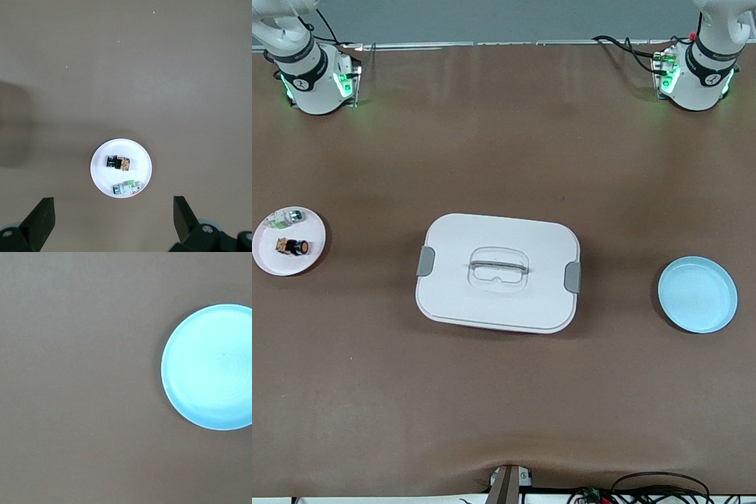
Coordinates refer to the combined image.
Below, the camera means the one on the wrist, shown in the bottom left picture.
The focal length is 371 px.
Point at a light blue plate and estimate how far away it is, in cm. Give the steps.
Pixel: (224, 368)
Edge pixels: (225, 304), (225, 430)
Size in the image = 430 − 304 = 126 px
Physical size ≈ 18.3 cm
Depth = focal length × physical size ÷ size in the image = 371 × 18.3 ÷ 126 = 53.9 cm
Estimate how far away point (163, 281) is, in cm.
53.1
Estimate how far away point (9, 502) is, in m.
0.62
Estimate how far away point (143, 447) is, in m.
0.59
